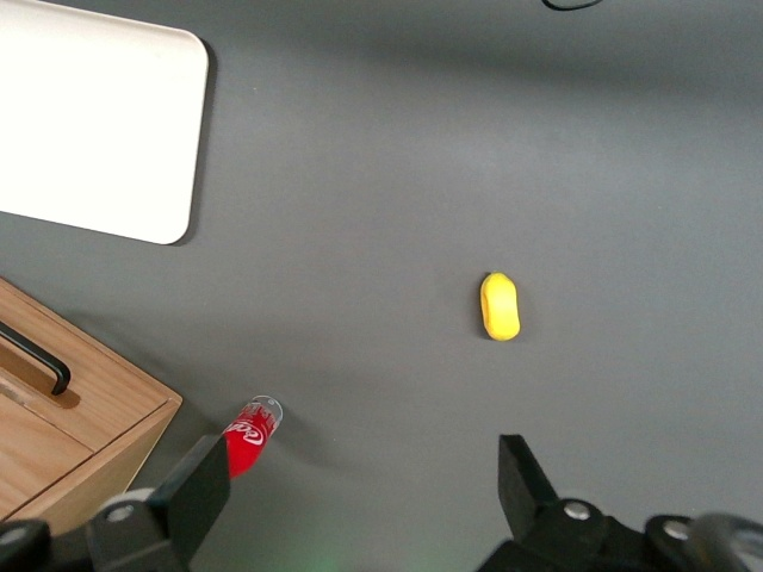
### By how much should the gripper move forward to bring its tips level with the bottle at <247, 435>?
approximately 36.9 cm

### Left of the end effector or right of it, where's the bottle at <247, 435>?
left

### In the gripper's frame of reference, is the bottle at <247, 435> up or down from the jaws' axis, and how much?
down by 17.3 cm

